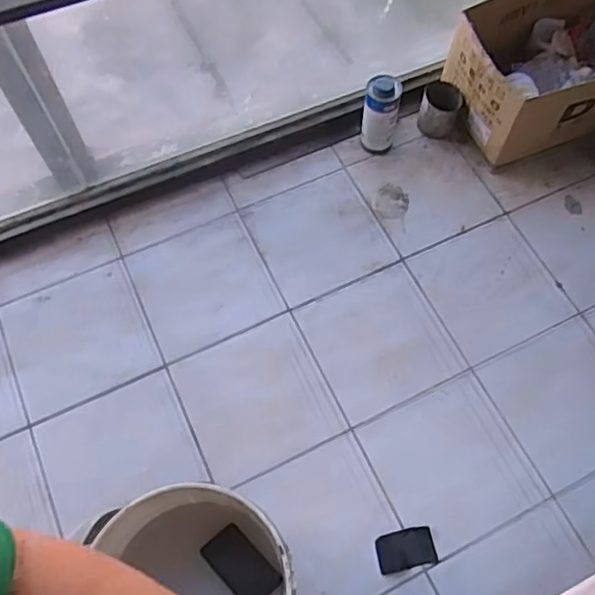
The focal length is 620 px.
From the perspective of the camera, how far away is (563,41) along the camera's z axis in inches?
64.57

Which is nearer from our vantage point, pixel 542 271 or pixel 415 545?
pixel 415 545

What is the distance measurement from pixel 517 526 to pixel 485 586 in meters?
0.131

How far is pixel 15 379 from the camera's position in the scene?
4.839 feet

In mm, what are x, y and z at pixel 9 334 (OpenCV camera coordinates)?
(-687, 88, 1506)

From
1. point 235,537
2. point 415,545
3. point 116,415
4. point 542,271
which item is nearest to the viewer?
point 235,537

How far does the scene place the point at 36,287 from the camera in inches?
60.57

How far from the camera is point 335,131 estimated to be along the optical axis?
164.2 centimetres

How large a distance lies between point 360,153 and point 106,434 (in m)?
0.937

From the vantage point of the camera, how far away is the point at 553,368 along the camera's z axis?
137.5 centimetres

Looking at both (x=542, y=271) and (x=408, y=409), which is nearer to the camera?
(x=408, y=409)

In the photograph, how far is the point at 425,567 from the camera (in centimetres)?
121.1

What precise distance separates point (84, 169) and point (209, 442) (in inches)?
28.04

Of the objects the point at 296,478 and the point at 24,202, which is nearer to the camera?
the point at 296,478

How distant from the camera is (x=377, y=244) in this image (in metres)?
1.526

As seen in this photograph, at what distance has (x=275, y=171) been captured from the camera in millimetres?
1645

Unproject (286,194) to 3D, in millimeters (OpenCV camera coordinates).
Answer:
(-29, -270, 1615)

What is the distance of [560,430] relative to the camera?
51.55 inches

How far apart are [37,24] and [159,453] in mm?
1965

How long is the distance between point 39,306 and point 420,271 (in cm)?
92.7

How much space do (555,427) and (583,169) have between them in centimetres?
70.8

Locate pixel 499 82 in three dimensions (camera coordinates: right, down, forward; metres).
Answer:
(0.468, -0.499, 1.404)

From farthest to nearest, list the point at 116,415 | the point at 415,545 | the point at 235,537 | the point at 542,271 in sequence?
the point at 542,271 > the point at 116,415 > the point at 415,545 > the point at 235,537
